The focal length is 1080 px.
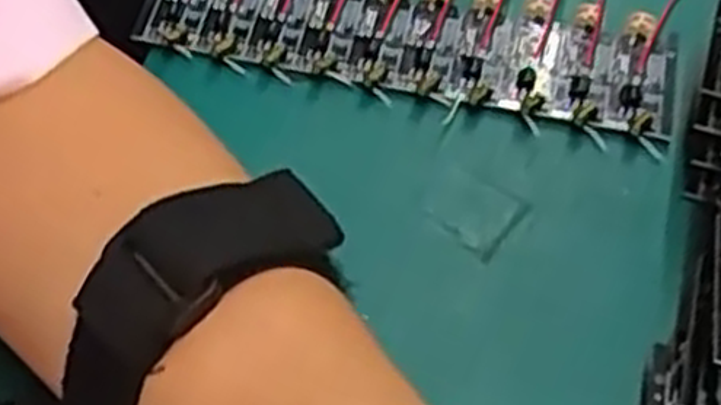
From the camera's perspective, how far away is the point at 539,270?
29.6 cm

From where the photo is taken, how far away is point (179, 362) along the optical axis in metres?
0.194

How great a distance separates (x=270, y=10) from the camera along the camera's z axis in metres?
0.344

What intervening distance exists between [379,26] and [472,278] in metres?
0.094

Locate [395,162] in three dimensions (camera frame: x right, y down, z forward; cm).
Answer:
(1.0, -1.2, 31.8)

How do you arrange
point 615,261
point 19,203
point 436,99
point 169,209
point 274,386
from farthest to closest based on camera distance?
point 436,99 → point 615,261 → point 19,203 → point 169,209 → point 274,386

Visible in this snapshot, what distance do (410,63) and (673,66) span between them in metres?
0.081

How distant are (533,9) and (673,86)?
49 millimetres

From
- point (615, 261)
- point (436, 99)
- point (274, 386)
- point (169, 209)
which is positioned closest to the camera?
point (274, 386)

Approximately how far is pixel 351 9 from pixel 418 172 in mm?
63

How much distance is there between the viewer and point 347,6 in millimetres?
346

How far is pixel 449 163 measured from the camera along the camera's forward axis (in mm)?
318

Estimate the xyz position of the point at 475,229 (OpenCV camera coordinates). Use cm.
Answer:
(3.2, 0.7, 30.1)

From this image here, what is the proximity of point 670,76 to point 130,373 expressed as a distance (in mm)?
207

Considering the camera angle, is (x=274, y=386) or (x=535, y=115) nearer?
(x=274, y=386)

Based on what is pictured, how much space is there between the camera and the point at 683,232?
30.7 centimetres

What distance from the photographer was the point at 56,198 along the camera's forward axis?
23.9 cm

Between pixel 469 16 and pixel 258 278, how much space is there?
0.558 ft

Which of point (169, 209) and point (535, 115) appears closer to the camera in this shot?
point (169, 209)

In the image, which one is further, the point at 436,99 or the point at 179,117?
the point at 436,99

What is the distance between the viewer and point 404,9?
34.7 centimetres

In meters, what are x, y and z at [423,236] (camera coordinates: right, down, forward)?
(0.017, 0.010, 0.302)

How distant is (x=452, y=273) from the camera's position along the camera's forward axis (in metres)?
0.297
